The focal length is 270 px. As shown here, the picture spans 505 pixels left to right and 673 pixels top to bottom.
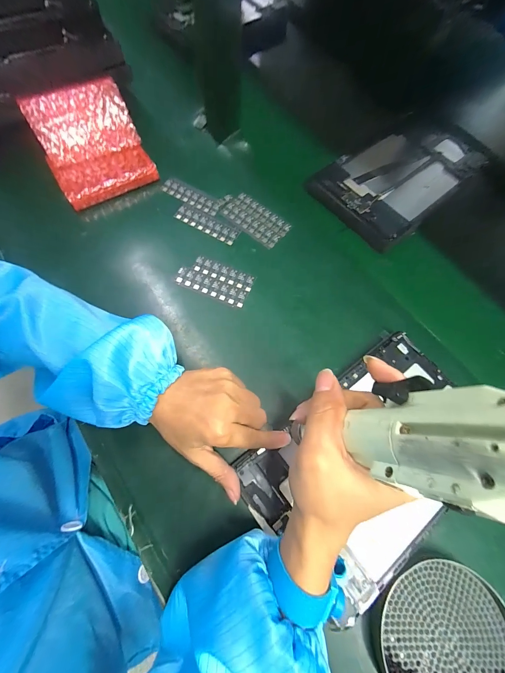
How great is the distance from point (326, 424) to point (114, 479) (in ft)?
0.755

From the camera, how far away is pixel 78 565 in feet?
0.904

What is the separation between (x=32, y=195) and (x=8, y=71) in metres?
0.147

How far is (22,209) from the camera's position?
441 mm

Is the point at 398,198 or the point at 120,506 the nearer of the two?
the point at 120,506

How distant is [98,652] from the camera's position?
0.829 ft

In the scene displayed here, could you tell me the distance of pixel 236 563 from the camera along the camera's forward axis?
0.588 feet

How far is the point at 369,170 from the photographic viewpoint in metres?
0.404

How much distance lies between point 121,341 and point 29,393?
631mm

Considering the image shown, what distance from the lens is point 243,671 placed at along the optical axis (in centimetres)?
14.1

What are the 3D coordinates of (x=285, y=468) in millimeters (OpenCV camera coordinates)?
(32, 126, 259)

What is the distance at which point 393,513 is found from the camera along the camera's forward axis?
31.3 cm

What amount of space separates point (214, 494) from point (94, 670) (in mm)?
177

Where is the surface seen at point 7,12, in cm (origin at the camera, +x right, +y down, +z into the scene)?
(-28.9, -38.3, 32.1)

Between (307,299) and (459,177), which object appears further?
(459,177)

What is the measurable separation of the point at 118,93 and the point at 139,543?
53.9 cm

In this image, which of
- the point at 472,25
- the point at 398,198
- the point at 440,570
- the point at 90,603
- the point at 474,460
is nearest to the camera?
the point at 474,460

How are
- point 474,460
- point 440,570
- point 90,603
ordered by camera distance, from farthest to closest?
point 90,603, point 440,570, point 474,460

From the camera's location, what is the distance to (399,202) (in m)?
0.381

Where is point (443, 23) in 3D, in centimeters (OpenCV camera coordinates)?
(46.5, -76.3, 66.1)

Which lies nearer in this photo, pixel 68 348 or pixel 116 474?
pixel 68 348

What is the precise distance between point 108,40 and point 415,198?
1.567ft

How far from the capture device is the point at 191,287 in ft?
1.121
